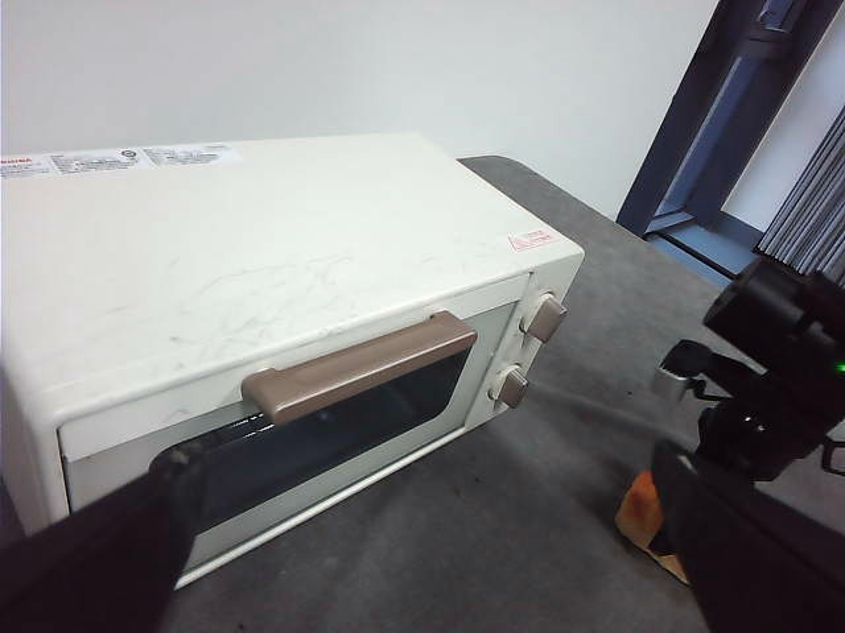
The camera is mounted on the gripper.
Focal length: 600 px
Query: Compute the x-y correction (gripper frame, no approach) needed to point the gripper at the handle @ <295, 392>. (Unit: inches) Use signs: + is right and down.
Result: (-2.5, 2.3)
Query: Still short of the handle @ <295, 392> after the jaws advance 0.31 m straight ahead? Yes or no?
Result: No
